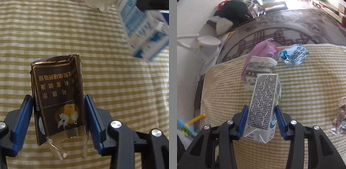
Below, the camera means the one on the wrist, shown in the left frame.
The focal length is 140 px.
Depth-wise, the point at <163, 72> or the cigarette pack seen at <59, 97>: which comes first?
The cigarette pack seen at <59, 97>.
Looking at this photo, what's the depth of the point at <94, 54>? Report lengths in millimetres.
191 mm.
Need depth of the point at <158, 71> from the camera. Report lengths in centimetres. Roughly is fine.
23 cm.
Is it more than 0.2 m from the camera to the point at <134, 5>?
No.
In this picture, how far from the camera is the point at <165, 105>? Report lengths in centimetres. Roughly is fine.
21 cm.
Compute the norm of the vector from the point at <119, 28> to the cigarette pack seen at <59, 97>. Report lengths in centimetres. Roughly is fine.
18 cm.
